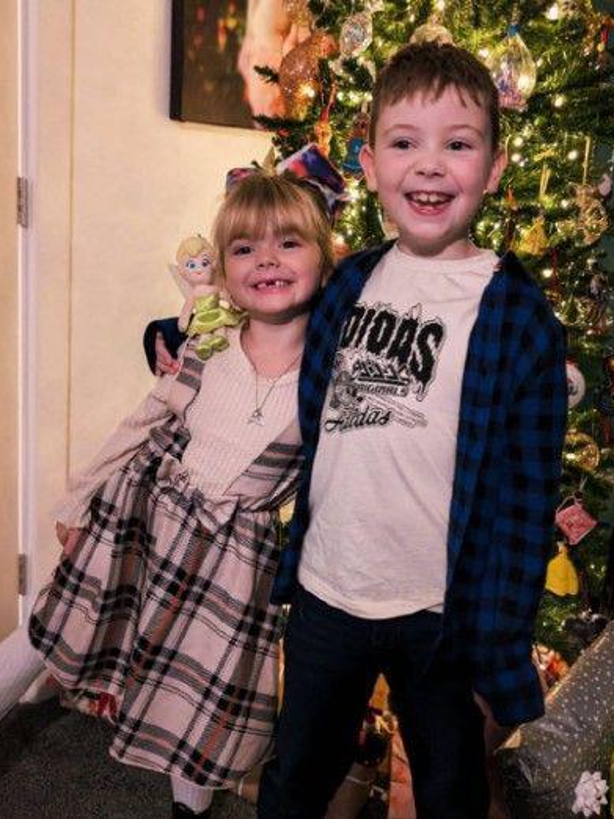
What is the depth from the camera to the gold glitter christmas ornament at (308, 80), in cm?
231.6
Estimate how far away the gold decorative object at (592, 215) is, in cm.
216.4
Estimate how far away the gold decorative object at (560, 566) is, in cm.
227.3
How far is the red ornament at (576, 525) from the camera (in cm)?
215.2
